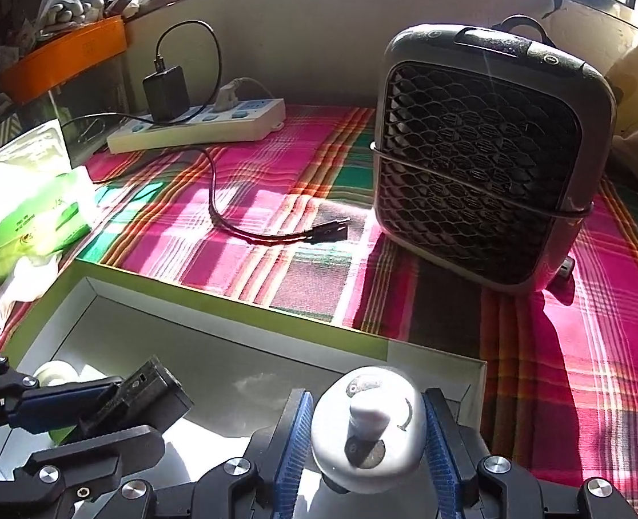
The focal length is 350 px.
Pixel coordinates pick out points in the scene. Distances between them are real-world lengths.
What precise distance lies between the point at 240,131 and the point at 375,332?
0.920 ft

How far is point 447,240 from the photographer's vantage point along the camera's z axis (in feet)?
0.57

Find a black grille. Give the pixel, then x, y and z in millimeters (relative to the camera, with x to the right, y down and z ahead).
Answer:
(485, 167), at (72, -43, 140)

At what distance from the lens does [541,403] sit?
129 mm

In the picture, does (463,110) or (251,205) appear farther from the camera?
(251,205)

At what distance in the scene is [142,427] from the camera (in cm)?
10.5

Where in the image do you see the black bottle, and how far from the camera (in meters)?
[148, 396], 0.112 meters

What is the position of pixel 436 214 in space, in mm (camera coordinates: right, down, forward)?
(59, -24, 172)

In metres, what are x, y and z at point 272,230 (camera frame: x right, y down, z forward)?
(-0.032, -0.020, 0.239)

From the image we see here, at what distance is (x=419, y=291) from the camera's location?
0.609 feet

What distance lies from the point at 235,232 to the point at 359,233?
0.09 meters

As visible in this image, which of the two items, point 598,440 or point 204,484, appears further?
point 598,440

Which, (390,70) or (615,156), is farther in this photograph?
(615,156)

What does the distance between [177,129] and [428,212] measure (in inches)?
13.00

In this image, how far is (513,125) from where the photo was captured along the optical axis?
4.77 inches

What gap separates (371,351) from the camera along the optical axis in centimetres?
13.2

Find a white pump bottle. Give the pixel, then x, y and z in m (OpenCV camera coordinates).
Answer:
(368, 430), at (0.013, 0.048, 0.090)

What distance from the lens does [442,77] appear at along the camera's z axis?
0.432ft

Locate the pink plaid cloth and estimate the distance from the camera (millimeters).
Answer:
[622,384], 125 millimeters

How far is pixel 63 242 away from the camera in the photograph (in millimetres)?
260

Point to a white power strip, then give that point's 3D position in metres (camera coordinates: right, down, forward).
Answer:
[199,127], at (-0.138, -0.153, 0.367)

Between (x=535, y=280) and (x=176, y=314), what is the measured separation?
0.614 ft
